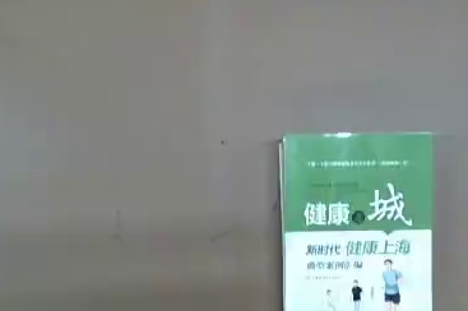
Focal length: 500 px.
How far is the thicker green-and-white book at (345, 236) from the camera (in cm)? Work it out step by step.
Real size ≈ 17.5 cm
Opposite edges: (282, 236), (431, 236)
Size in pixels = 431 - 282 = 149 px
Depth = focal length * real size / size in pixels = 500 * 17.5 / 149 = 58.7 cm
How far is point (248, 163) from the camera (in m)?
0.611
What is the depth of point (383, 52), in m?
0.609
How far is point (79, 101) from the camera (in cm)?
60.4
